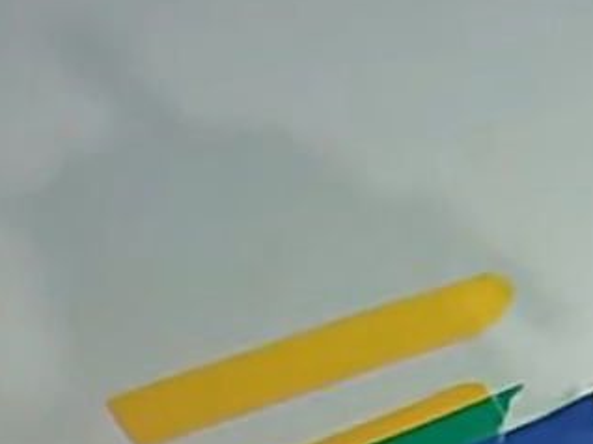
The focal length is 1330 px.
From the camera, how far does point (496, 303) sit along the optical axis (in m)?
0.353

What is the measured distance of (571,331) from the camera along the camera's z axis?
34.9 cm

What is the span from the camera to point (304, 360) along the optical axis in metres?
0.334

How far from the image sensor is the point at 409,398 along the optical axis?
0.334 metres

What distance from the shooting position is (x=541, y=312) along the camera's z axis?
354mm

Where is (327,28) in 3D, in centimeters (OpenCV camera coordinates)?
(2.0, -12.8, 89.1)

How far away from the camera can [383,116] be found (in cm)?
100.3

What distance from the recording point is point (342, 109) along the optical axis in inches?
38.20

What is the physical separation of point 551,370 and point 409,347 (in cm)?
3.6

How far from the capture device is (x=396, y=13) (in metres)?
0.889

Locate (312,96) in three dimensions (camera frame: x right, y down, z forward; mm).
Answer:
(11, -87, 930)

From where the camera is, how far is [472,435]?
12.95 inches

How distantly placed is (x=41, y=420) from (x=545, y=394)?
4.94 inches

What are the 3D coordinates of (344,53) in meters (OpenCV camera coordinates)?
(0.032, -0.115, 0.914)
